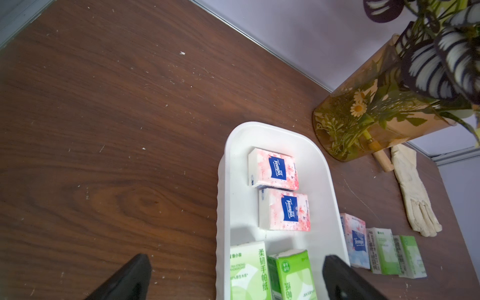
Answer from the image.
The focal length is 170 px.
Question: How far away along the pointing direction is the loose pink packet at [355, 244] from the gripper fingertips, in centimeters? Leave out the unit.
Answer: 13.0

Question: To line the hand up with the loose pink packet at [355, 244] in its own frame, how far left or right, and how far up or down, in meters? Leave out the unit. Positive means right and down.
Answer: (+0.192, +0.150)

